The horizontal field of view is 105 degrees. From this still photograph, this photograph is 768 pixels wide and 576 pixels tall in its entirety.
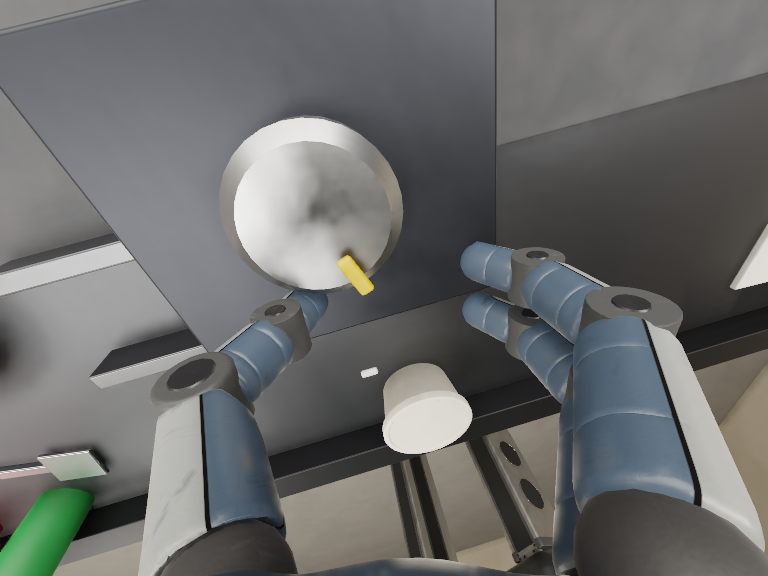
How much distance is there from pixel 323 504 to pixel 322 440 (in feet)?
7.807

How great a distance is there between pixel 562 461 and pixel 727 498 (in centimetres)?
3.5

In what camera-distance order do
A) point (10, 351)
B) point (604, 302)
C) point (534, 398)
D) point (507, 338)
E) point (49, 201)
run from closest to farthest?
point (604, 302), point (507, 338), point (49, 201), point (10, 351), point (534, 398)

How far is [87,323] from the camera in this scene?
0.852ft

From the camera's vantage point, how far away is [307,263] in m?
0.109

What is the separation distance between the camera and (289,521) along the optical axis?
2.306 m

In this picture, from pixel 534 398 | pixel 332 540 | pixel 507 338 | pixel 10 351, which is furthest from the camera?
pixel 332 540

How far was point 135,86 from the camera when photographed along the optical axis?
94 mm

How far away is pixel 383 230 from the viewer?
108 millimetres

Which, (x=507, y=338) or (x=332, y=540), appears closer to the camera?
(x=507, y=338)

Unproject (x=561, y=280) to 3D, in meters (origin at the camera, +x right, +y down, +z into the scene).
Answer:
(0.050, -0.002, 0.082)

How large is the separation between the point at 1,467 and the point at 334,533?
296.3 cm

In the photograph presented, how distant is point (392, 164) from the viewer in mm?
121

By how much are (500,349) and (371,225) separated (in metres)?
0.328

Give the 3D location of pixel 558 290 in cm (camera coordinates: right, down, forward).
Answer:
(4.8, 0.1, 8.1)

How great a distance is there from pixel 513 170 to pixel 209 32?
0.773 feet

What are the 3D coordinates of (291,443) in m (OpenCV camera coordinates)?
(-0.126, 0.212, 0.402)

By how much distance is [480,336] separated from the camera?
35.9cm

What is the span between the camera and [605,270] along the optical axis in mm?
338

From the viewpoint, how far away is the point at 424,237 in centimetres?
14.1

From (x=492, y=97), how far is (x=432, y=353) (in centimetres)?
28.9

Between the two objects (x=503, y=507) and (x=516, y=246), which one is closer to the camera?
(x=516, y=246)
